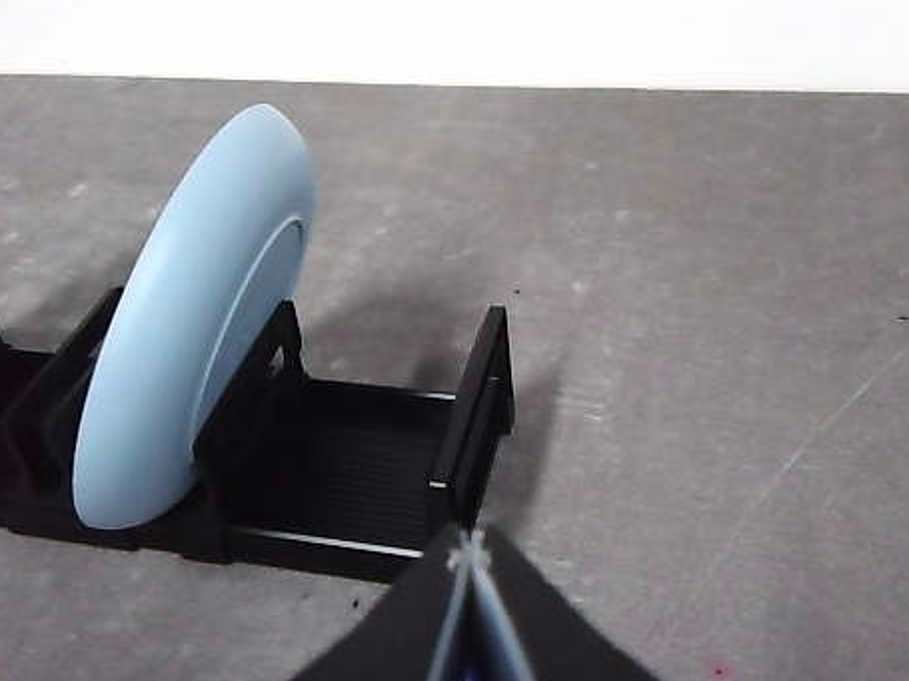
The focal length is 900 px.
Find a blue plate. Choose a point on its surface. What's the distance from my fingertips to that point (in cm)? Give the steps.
Where the fingertips would meet: at (470, 546), depth ≈ 13.4 cm
Blue plate: at (218, 264), depth ≈ 32.3 cm
Ahead = object depth - fingertip depth = 32.3 - 13.4 = 18.9 cm
Right of the fingertips ≈ -9.0 cm
Down from the fingertips ≈ -6.5 cm
Distance = sqrt(ahead^2 + right^2 + down^2) = sqrt(18.9^2 + (-9.0)^2 + (-6.5)^2) = 21.9 cm
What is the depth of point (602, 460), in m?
0.46
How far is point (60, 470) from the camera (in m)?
0.42
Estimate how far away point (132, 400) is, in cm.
31.7
